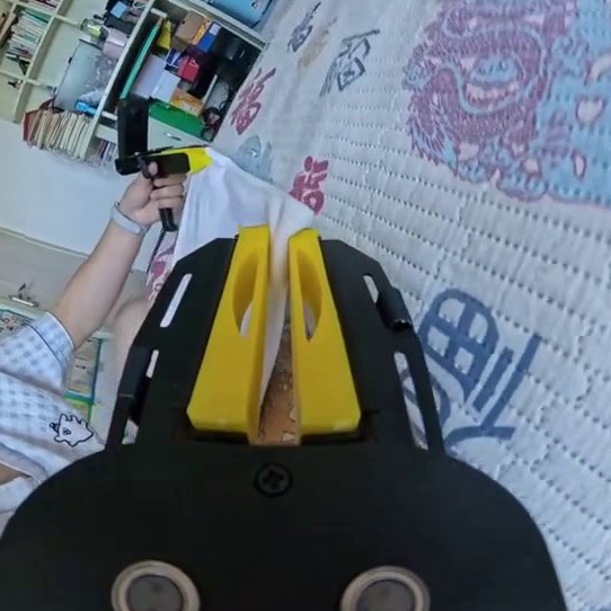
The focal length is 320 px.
From the camera, how far is the spot at pixel (x=532, y=392)? [m] Answer in a sentence.
=> The z-distance from the camera to the spot at pixel (x=532, y=392) is 0.10 m.
how far apart the spot at pixel (x=306, y=161) and the spot at pixel (x=449, y=94)
[m] Answer in a sentence.
=> The spot at pixel (x=306, y=161) and the spot at pixel (x=449, y=94) are 0.12 m apart.
How far from the camera would you say the spot at pixel (x=306, y=161) is? [m] Answer in a sentence.
=> In this image, the depth of the spot at pixel (x=306, y=161) is roughly 0.22 m.
Seen from the camera, which is farther off, the spot at pixel (x=157, y=111) or the spot at pixel (x=288, y=46)? Answer in a sentence.
=> Of the spot at pixel (x=157, y=111) and the spot at pixel (x=288, y=46), the one with the larger depth is the spot at pixel (x=157, y=111).
Checking: how far is the spot at pixel (x=449, y=94) from my camera right now? [m] Answer in a sentence.
=> The photo places the spot at pixel (x=449, y=94) at a depth of 0.13 m.
Range to the spot at pixel (x=457, y=381)? [m] Answer in a sentence.
=> The distance between the lens and the spot at pixel (x=457, y=381) is 0.12 m.
How far does the spot at pixel (x=354, y=107) lie from the point of view of this shot? [m] Answer in a sentence.
=> The photo places the spot at pixel (x=354, y=107) at a depth of 0.19 m.
How distant is the spot at pixel (x=157, y=111) from the spot at pixel (x=532, y=392)? [m] Answer in a sentence.
=> The direct distance between the spot at pixel (x=532, y=392) and the spot at pixel (x=157, y=111) works out to 2.13 m.
